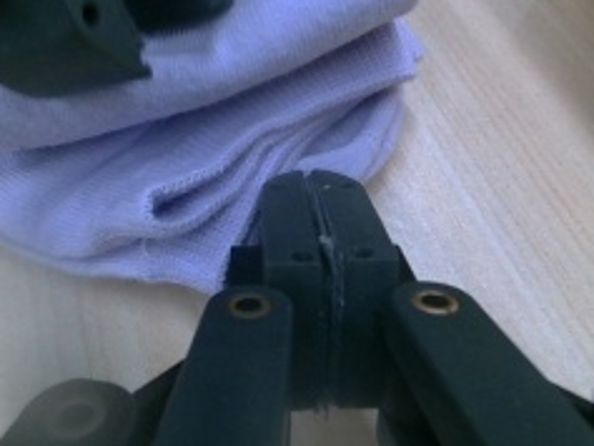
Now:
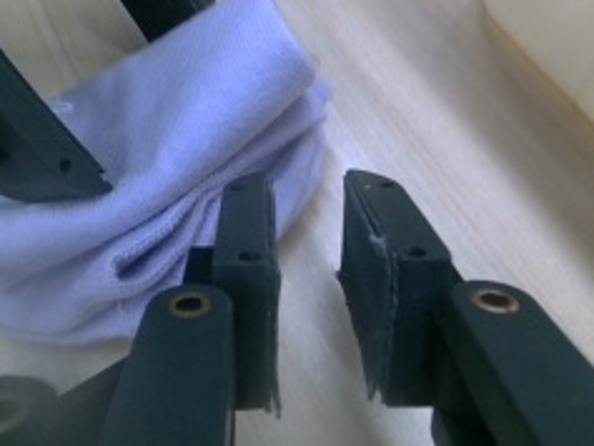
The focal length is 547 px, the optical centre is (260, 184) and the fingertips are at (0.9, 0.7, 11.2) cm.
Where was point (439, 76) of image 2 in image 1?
[533, 38]
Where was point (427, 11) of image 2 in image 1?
out of view
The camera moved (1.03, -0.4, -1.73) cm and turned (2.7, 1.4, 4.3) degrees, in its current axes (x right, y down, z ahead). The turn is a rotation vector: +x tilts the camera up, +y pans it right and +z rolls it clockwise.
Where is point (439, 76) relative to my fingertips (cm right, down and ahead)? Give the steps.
Same point in image 1: (533, 38)
Lens distortion: small
With the camera's turn undone = (533, 38) rotated by (-2.7, -1.4, -4.3) degrees = (503, 48)
Shift in x = 503 - 439 = 64 px
Pixels from centre = 503 - 260 = 243 px
Depth = (focal length × move right - pixels from centre × move ahead) / shift = (547 × 1.03 - 243 × (-1.73)) / 64 = (563.41 - (-420.39)) / 64 = 983.8 / 64 = 15.4 cm
Right of the camera = (x - centre x) × depth / focal length = (439 - 260) × 15.4 / 547 = 5.0 cm
Down from the camera = (y - centre y) × depth / focal length = (76 - 184) × 15.4 / 547 = -3.0 cm
Offset = (right, down, depth) - fingertips = (5.0, -3.0, 15.4) - (0.9, 0.7, 11.2) = (4.1, -3.7, 4.2) cm
Would the fingertips close on that exact spot? no
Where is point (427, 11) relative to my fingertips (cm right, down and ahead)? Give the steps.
Same point in image 1: out of view, so can't triangulate
Estimated depth ≈ 16.5 cm
Right of the camera = (x - centre x) × depth / focal length = (427 - 260) × 16.5 / 547 = 5.0 cm
Down from the camera = (y - centre y) × depth / focal length = (11 - 184) × 16.5 / 547 = -5.2 cm
Offset = (right, down, depth) - fingertips = (5.0, -5.2, 16.5) - (0.9, 0.7, 11.2) = (4.1, -5.9, 5.3) cm
Would the fingertips close on that exact spot? no
